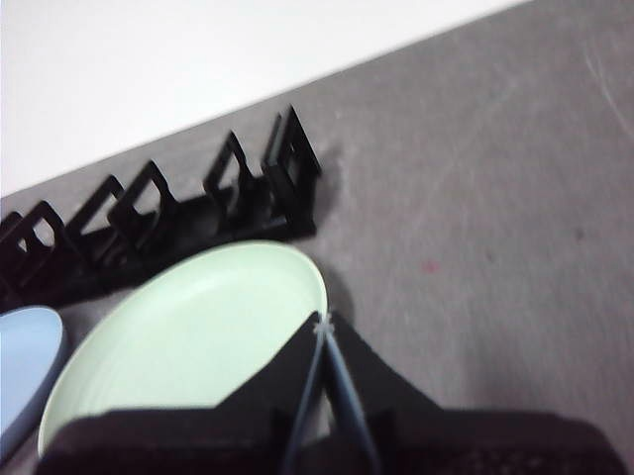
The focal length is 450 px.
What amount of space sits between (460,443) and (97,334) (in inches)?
13.70

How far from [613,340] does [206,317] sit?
0.861 feet

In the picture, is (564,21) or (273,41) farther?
(273,41)

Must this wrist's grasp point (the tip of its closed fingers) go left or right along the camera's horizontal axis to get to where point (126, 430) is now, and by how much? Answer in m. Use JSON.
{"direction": "left", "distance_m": 0.024}

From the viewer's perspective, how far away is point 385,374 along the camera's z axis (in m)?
0.092

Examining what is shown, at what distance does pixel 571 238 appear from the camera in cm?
27.5

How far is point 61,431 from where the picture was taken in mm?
54

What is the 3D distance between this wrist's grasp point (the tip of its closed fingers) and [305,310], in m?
0.168

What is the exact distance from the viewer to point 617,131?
1.110 ft

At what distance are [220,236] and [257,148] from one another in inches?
9.19

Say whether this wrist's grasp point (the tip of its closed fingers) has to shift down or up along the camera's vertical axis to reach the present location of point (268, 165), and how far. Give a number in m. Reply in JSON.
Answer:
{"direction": "up", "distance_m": 0.080}

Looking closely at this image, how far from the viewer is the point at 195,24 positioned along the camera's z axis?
72.9 centimetres

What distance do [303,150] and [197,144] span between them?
1.076 feet

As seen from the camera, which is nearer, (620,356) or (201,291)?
(620,356)

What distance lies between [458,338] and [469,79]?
0.368 m

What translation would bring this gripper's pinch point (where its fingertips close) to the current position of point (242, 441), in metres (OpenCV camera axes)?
(-0.010, -0.002, -0.081)

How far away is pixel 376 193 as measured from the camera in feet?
1.313

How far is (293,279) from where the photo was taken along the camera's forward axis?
325mm

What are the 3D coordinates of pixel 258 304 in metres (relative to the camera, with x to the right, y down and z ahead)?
(-0.050, 0.051, 0.331)

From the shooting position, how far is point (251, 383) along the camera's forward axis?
87mm

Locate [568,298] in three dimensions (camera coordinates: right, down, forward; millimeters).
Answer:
(132, 34, 244)

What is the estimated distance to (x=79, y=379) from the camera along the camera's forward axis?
1.041 ft

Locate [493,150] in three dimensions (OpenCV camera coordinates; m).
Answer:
(0.143, -0.072, 0.380)

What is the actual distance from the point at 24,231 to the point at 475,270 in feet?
1.486

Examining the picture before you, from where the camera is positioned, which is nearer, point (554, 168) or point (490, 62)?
point (554, 168)

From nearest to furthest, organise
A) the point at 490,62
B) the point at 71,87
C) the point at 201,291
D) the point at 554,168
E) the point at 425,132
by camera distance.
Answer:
the point at 554,168
the point at 201,291
the point at 425,132
the point at 490,62
the point at 71,87

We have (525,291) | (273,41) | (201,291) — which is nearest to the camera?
(525,291)
